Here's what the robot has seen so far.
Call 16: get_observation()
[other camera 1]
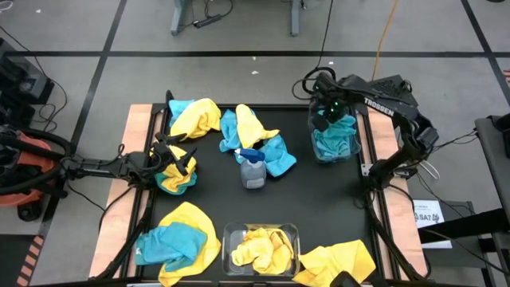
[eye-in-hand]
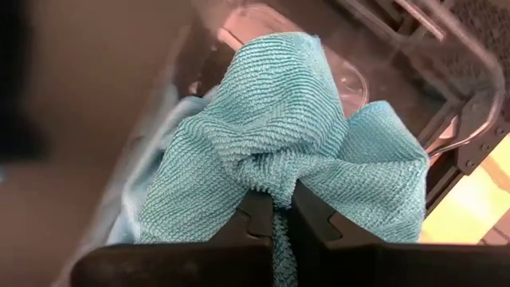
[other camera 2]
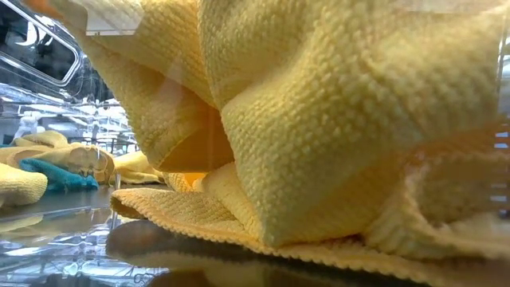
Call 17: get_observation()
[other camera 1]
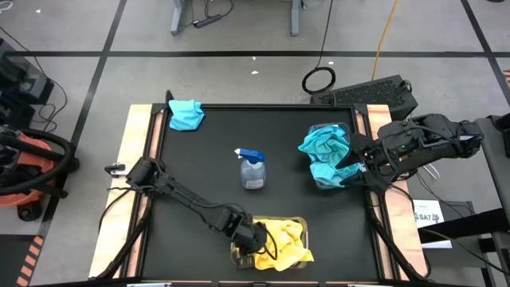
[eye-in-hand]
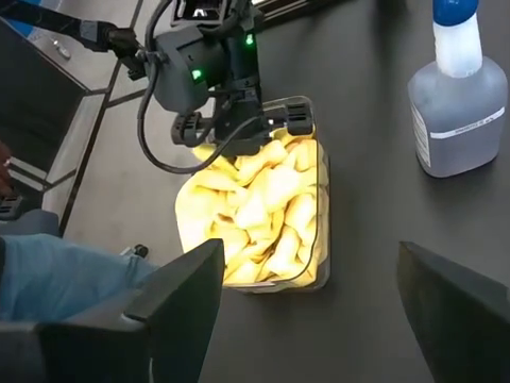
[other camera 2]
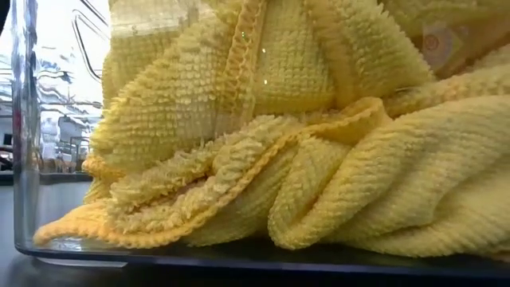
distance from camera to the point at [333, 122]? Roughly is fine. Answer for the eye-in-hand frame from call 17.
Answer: 559 millimetres.
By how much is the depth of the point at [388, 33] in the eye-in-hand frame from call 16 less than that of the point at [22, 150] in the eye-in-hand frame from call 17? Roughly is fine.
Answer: 2157 millimetres.
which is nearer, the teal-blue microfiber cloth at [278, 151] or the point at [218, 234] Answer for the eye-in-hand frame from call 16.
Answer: The point at [218, 234].
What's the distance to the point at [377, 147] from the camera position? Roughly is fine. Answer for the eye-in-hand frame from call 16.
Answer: 107 millimetres.
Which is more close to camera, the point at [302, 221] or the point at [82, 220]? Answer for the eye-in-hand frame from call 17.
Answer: The point at [302, 221].
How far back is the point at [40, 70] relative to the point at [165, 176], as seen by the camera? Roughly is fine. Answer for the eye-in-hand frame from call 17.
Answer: 689 millimetres.
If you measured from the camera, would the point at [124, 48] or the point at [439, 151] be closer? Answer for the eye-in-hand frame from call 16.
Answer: The point at [124, 48].
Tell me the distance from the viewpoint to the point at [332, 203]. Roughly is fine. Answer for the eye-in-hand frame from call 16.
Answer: 98 millimetres.
